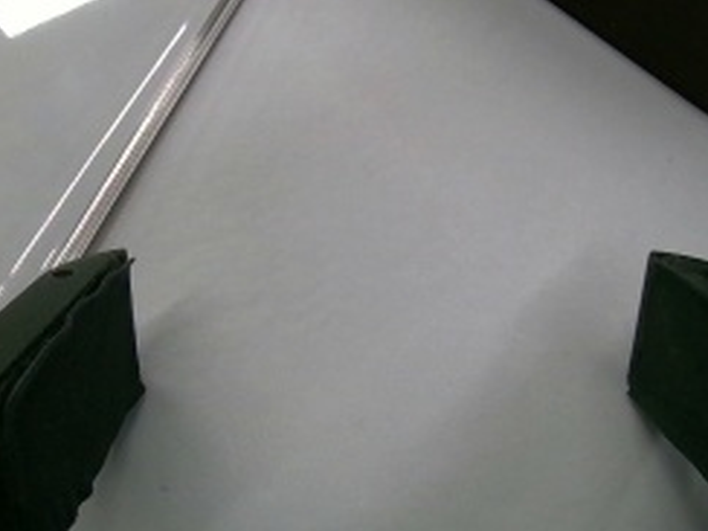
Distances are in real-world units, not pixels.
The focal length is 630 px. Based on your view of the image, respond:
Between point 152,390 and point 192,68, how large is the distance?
0.071m

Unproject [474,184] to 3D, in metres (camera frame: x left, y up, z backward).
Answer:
(-0.024, 0.016, -0.125)

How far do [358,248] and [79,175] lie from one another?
0.057 m

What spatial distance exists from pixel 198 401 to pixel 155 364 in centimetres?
1.0

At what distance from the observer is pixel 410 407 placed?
0.343 ft

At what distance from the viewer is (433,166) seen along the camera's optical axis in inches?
4.97

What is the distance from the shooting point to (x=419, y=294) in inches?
4.48

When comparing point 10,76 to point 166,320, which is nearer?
point 166,320

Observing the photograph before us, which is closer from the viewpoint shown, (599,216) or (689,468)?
(689,468)

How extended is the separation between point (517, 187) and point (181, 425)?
77mm

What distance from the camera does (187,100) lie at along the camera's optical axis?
131 millimetres

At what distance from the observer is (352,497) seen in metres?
0.098

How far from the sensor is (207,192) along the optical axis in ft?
0.396

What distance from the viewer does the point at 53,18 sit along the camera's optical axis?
13.9cm

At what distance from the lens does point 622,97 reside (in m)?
0.138

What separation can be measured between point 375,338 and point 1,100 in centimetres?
9.3

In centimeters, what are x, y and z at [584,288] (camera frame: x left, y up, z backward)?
(-4.2, -0.4, -11.6)

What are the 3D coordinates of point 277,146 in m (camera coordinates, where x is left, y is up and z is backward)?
(0.016, 0.024, -0.127)

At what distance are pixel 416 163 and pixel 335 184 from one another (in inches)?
0.67

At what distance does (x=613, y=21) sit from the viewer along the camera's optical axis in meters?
0.141
